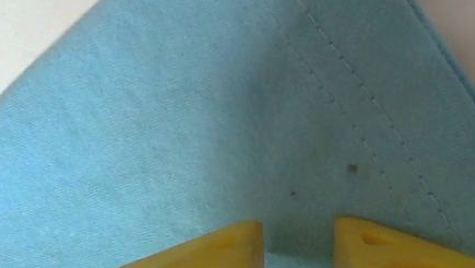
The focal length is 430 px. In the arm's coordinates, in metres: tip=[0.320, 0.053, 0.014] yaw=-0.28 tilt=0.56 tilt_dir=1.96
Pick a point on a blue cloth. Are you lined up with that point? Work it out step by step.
Blue cloth: pixel (261, 60)
Spot straight below the gripper: (310, 228)
Error right in the image ≈ -0.010 m
Error up in the image ≈ 0.039 m
Image right, in the arm's axes = (cos(yaw), sin(yaw)) = (cos(-0.28), sin(-0.28)) = (0.961, -0.276)
Image up, in the arm's axes = (-sin(yaw), cos(yaw)) = (0.276, 0.961)
Move = error right · image right + error up · image up = -0.010 · (0.961, -0.276) + 0.039 · (0.276, 0.961) = (0.001, 0.040) m
New position = tip + move = (0.320, 0.053) + (0.001, 0.040) = (0.321, 0.093) m
Distance to move = √(0.001² + 0.040²) = 0.040 m
Lined up (within 0.02 m)? 0.040 ≥ 0.02, so no
